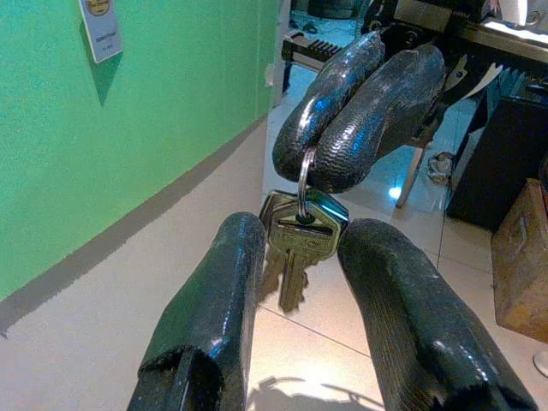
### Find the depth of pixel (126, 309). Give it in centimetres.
50.7 cm from the camera.

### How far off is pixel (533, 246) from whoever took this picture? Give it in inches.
About 37.6 in.

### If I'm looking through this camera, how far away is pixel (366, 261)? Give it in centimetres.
Pixel (366, 261) sits about 8.5 cm away.

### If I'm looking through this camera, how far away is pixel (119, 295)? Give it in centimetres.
Close to 48.1 cm.

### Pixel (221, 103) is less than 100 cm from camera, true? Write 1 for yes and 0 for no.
1

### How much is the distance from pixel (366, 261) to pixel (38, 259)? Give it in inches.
Roughly 13.9 in.

